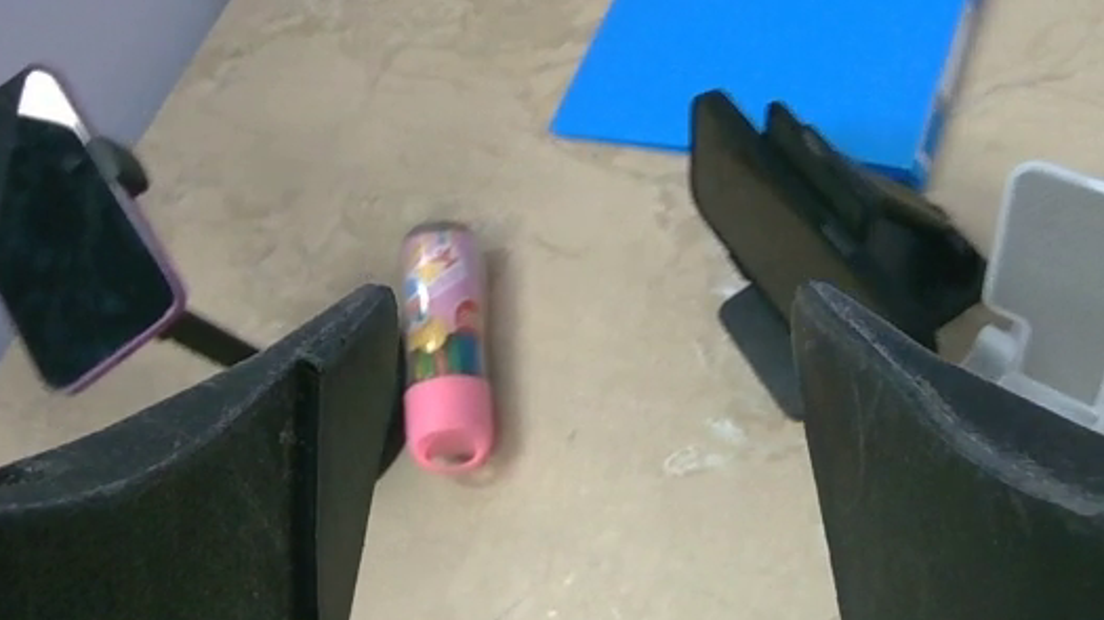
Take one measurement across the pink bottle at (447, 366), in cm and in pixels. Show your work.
True span ≈ 13.0 cm
Edge pixels: (446, 223), (449, 471)
Span in pixels = √((449 - 446)² + (471 - 223)²) = 248 px
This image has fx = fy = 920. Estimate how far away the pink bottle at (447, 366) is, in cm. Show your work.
Distance from the camera = focal length × true span / span in pixels = 920 × 13.0 / 248 = 48.2 cm
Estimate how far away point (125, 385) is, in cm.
59.4
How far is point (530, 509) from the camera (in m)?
0.441
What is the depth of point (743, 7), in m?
0.543
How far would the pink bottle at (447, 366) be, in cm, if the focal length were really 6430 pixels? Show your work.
Distance from the camera = focal length × true span / span in pixels = 6430 × 13.0 / 248 = 337.1 cm
